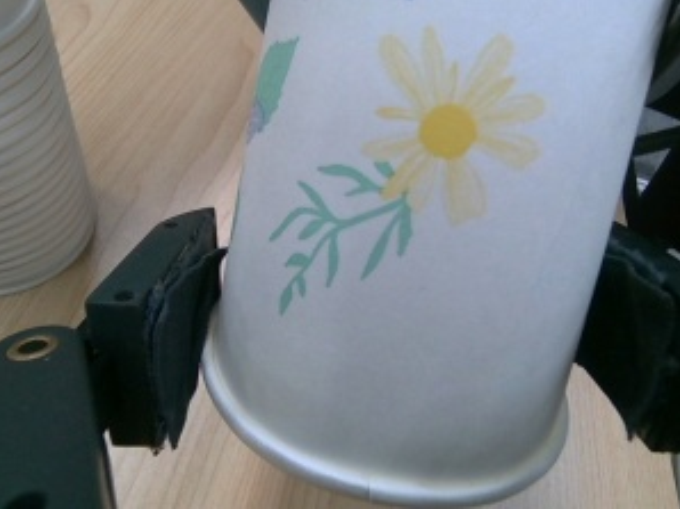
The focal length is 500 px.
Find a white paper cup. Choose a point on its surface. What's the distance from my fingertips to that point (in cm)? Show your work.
Where the fingertips would meet: at (377, 244), depth ≈ 11.2 cm
White paper cup: at (452, 85), depth ≈ 6.2 cm
Forward = object depth − fingertip depth = 6.2 − 11.2 = -5.0 cm
Right of the fingertips ≈ 0.5 cm
Down from the fingertips ≈ -2.1 cm
Straight-line distance = √(forward² + right² + down²) = √((-5.0)² + 0.5² + (-2.1)²) = 5.4 cm
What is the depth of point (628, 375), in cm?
8.1
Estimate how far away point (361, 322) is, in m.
0.069
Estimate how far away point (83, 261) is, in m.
0.204
